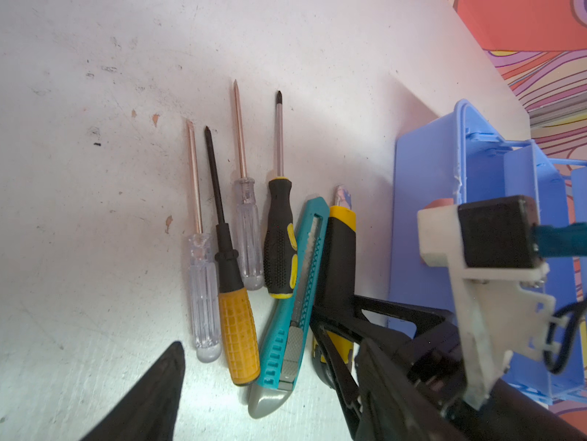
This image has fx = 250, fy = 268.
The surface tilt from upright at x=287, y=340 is 80°.
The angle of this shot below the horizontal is 53°.
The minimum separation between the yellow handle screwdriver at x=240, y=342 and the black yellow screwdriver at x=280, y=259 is 1.9 cm.
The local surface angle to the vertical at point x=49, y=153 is 90°.
